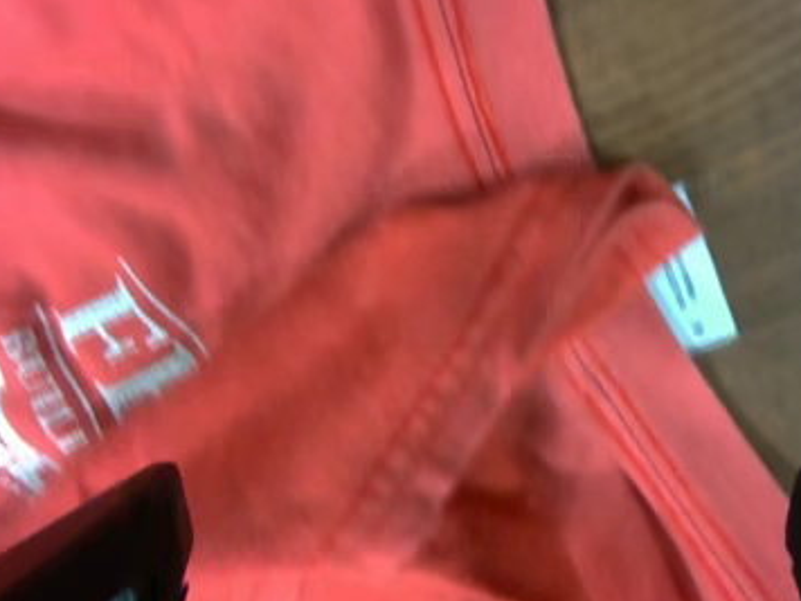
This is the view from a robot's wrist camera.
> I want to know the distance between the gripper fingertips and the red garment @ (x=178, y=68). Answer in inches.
4.4
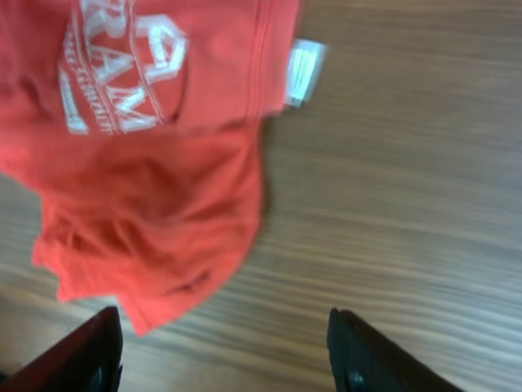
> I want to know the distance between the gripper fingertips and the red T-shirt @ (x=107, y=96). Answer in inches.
7.6
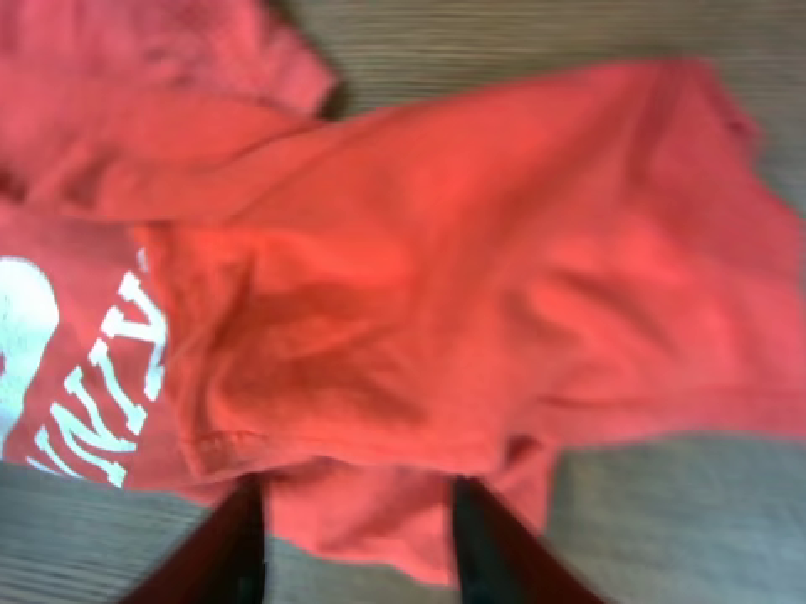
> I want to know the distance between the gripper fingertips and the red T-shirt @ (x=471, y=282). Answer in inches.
3.3
